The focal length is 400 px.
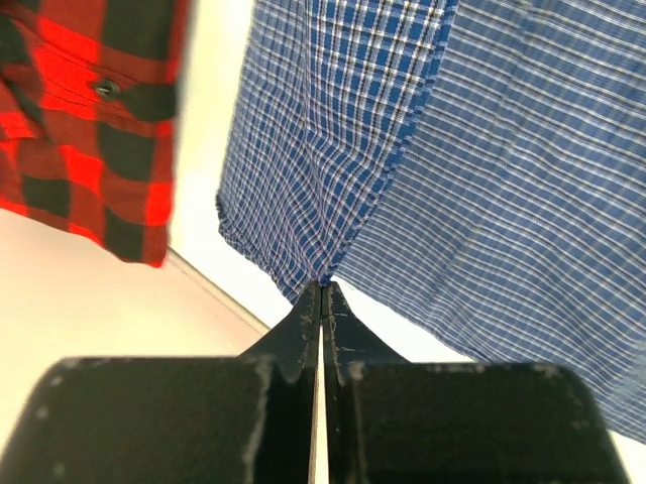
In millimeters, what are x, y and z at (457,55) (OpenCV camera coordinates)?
(60, -85, 180)

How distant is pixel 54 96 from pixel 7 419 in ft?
0.694

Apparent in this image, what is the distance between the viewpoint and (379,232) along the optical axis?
0.790 ft

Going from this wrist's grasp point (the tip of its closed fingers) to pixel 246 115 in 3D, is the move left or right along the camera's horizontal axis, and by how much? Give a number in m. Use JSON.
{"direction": "left", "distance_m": 0.045}

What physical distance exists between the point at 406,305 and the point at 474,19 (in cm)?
16.4

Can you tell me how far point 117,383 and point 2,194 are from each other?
38.3 centimetres

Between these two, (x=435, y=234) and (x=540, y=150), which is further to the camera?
(x=435, y=234)

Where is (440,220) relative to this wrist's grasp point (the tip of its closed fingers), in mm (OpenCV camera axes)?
(66, -29, 71)

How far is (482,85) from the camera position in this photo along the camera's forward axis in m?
0.181

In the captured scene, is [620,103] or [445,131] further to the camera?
[445,131]

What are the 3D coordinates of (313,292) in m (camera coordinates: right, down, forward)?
(-0.004, 0.017, 0.128)

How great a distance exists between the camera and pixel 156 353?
332 mm

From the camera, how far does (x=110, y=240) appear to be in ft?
1.022

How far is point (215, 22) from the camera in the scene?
22.4 cm

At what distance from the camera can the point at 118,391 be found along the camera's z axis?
3.2 cm

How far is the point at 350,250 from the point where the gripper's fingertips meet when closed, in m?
0.109

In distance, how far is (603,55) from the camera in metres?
0.156

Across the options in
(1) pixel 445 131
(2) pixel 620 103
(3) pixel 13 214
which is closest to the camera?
(2) pixel 620 103

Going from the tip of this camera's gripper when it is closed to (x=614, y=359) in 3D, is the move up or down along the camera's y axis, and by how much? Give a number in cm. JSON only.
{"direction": "down", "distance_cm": 4.8}

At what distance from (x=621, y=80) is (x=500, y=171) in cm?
5.8

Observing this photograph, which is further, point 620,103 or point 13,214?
point 13,214

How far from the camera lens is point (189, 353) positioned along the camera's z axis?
0.343 meters

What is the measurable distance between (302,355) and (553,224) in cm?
16.7

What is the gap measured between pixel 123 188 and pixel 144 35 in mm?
108

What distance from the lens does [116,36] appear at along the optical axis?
0.212 m

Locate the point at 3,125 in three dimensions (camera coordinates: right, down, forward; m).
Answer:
(-0.229, -0.081, 0.276)

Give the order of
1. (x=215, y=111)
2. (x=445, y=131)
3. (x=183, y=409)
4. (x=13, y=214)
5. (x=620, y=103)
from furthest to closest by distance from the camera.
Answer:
(x=13, y=214), (x=215, y=111), (x=445, y=131), (x=620, y=103), (x=183, y=409)
